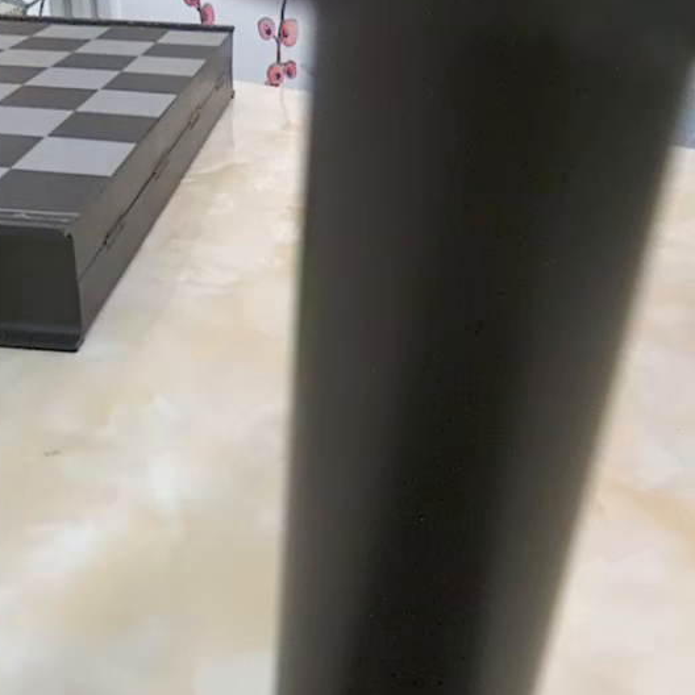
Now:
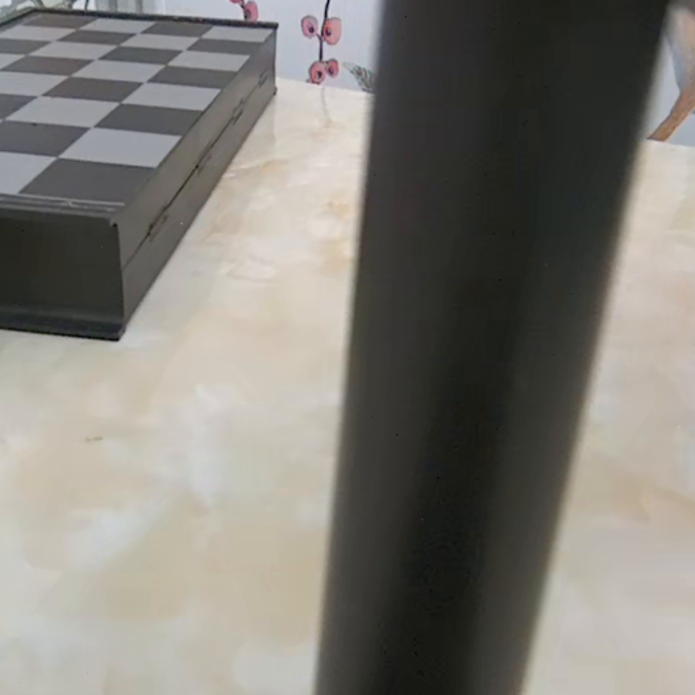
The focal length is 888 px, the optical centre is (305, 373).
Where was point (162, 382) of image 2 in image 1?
[121, 393]
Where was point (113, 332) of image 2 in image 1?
[71, 343]
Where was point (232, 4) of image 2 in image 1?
[188, 7]
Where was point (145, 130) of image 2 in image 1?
[100, 138]
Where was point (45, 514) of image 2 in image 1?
[3, 531]
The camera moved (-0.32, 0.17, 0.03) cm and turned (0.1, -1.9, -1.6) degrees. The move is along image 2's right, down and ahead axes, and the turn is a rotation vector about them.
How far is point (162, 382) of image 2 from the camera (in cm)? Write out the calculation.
Same point in image 1: (121, 393)
Lens distortion: small
With the camera's turn undone = (121, 393) rotated by (-0.1, 1.9, 1.6) degrees = (151, 390)
Parallax in x = 151 - 162 = -11 px
Pixels from centre = 151 - 305 = -154 px
Depth = (focal length * move right - pixels from centre * move ahead) / parallax = (888 * (-0.32) - (-154) * 0.03) / (-11) = (-284.16 - (-4.62)) / (-11) = -279.54 / (-11) = 25.4 cm
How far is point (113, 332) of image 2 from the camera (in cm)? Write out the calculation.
Same point in image 1: (71, 343)
Lens distortion: small
With the camera's turn undone = (71, 343) rotated by (-0.1, 1.9, 1.6) degrees = (103, 339)
Parallax in x = 103 - 113 = -10 px
Pixels from centre = 103 - 305 = -202 px
Depth = (focal length * move right - pixels from centre * move ahead) / parallax = (888 * (-0.32) - (-202) * 0.03) / (-10) = (-284.16 - (-6.06)) / (-10) = -278.1 / (-10) = 27.8 cm
